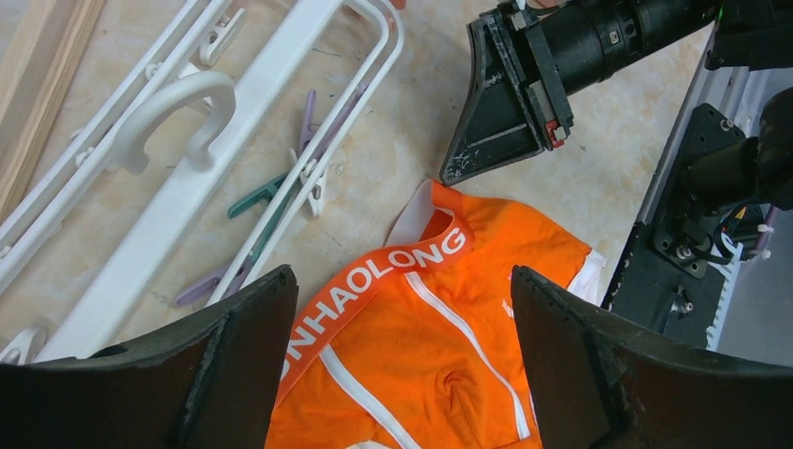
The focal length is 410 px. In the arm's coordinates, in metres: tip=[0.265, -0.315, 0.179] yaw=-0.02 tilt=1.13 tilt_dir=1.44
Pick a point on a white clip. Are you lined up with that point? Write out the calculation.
White clip: pixel (223, 32)
Going straight down, the gripper lands at: (356, 299)
Error right in the image ≈ -0.106 m
Error up in the image ≈ 0.195 m
Image right, in the arm's axes = (cos(yaw), sin(yaw)) = (cos(-0.02), sin(-0.02)) = (1.000, -0.020)
Image up, in the arm's axes = (-sin(yaw), cos(yaw)) = (0.020, 1.000)
Move = error right × image right + error up × image up = -0.106 × (1.000, -0.020) + 0.195 × (0.020, 1.000) = (-0.102, 0.197) m
Target = tip + move = (0.265, -0.315) + (-0.102, 0.197) = (0.163, -0.118) m
Length of the move = √((-0.102)² + 0.197²) = 0.222 m
Lined up (within 0.02 m)? 0.222 ≥ 0.02, so no
